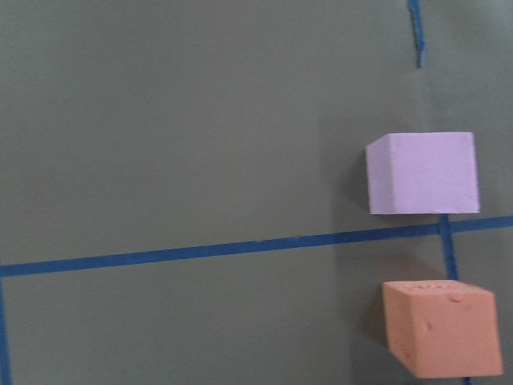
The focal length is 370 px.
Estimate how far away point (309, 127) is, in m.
0.35
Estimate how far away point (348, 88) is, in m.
0.35
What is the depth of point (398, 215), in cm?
34.2
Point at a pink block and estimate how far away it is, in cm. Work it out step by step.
Pixel: (419, 172)
Opposite edges: (421, 133), (423, 213)
Size in pixels = √((423 - 421)² + (213 - 133)²) = 80 px
Physical size ≈ 6.2 cm
Depth = focal length · physical size / size in pixels = 370 · 6.2 / 80 = 28.7 cm
